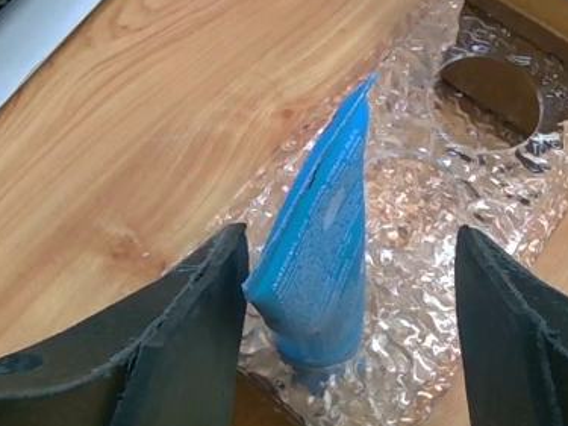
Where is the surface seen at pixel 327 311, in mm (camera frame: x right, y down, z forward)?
(10, 21, 145)

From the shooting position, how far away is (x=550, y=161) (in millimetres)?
267

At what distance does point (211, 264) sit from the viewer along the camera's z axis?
4.63 inches

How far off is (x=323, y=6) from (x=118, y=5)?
0.330ft

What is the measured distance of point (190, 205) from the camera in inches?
11.36

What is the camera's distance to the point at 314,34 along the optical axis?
0.317 m

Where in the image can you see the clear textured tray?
(446, 203)

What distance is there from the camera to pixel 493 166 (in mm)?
274

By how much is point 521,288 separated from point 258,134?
0.683ft

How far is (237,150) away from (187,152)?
0.022m

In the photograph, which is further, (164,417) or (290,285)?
(290,285)

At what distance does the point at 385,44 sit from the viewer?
1.023 ft

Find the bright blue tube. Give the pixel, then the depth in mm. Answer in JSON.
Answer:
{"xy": [317, 241], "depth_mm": 120}

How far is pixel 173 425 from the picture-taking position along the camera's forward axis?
0.288 ft

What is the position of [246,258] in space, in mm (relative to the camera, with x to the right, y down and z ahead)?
(-7, 9, 137)

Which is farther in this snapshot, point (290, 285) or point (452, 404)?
point (452, 404)

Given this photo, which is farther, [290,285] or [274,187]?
[274,187]

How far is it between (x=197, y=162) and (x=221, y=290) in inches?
7.31

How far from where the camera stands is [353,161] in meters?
0.121
